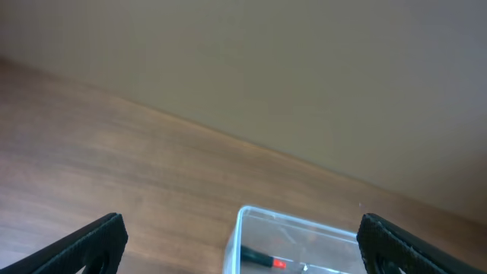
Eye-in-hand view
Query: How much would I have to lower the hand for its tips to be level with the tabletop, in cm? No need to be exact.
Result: 30 cm.
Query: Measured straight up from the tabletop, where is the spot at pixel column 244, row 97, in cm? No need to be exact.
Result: 12 cm.
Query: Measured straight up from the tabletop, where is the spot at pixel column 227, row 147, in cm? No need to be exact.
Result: 0 cm.
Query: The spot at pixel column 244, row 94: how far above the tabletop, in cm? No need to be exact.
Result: 13 cm.
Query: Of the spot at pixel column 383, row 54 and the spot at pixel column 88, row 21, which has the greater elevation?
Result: The spot at pixel column 383, row 54.
